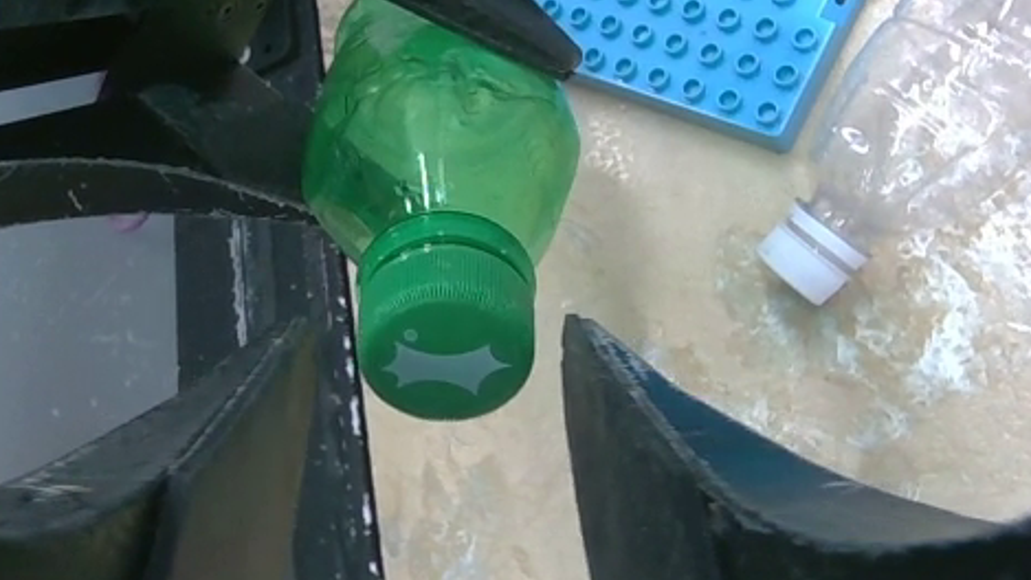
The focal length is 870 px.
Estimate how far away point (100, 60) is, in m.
0.203
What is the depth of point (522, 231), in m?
0.163
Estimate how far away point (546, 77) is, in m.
0.194
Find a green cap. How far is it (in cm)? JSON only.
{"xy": [440, 330], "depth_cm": 13.6}
